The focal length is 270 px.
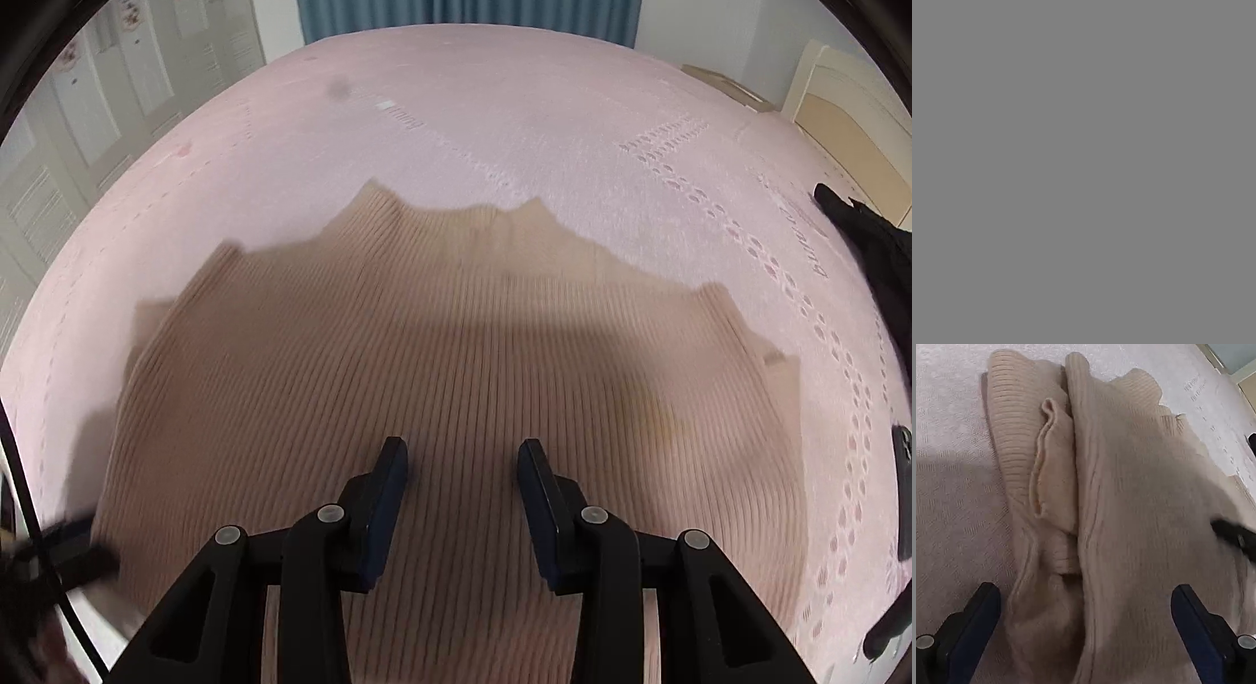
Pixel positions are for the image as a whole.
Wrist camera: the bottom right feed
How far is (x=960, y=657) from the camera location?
6.6 cm

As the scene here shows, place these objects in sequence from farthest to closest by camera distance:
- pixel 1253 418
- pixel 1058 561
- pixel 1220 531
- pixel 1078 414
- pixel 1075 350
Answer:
pixel 1253 418 → pixel 1075 350 → pixel 1220 531 → pixel 1078 414 → pixel 1058 561

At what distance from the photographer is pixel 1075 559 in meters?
0.13

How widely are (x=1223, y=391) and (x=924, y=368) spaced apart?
109.8 cm

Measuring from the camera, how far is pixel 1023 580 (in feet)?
0.38

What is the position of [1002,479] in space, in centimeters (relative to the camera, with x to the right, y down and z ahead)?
(-4.6, -1.9, 14.1)

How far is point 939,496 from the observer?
0.381 feet

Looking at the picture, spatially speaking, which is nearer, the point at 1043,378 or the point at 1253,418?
the point at 1043,378

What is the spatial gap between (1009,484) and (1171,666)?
0.483 ft

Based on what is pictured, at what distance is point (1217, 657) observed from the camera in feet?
0.21

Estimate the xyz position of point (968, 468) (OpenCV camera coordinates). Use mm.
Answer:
(-62, -24, 132)

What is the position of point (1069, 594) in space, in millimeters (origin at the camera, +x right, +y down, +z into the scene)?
(-8, 38, 125)

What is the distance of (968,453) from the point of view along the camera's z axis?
135 millimetres

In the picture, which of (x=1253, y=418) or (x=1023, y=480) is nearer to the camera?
(x=1023, y=480)

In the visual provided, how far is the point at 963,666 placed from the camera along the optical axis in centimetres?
6.6

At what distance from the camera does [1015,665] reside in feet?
0.34

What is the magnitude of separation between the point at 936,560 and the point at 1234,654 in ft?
0.39

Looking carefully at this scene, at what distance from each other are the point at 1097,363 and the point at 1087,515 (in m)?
0.22

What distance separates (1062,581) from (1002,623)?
3.5 cm

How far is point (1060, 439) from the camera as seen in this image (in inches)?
5.72

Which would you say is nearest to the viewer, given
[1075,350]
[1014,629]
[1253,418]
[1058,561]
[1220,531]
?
[1014,629]

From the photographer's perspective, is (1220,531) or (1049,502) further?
(1220,531)

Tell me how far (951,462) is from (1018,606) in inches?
3.14
